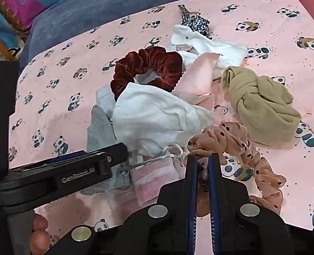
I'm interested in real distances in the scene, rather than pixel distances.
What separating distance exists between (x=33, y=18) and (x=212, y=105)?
0.92 meters

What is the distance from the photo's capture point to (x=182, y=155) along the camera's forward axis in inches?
8.77

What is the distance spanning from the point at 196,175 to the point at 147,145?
13.1 centimetres

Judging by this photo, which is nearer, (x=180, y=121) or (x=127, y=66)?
(x=180, y=121)

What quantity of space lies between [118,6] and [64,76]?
0.29 metres

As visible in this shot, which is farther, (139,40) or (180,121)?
(139,40)

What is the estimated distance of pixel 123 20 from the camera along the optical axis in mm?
490

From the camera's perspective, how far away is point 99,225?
24.3cm

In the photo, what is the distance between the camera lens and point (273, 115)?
18.6 centimetres

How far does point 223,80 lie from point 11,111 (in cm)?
20.8

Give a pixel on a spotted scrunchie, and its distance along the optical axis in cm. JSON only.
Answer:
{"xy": [234, 147], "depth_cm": 14.9}

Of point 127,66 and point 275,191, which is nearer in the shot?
point 275,191

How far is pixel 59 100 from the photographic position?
403 millimetres

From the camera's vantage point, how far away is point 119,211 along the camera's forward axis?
0.24 meters

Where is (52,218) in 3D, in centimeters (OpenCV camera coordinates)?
(-13.4, 11.3, 27.2)

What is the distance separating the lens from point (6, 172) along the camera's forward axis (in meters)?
0.13

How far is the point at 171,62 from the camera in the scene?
0.875 feet

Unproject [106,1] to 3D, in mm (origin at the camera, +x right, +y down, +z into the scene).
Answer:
(-157, -351, 631)
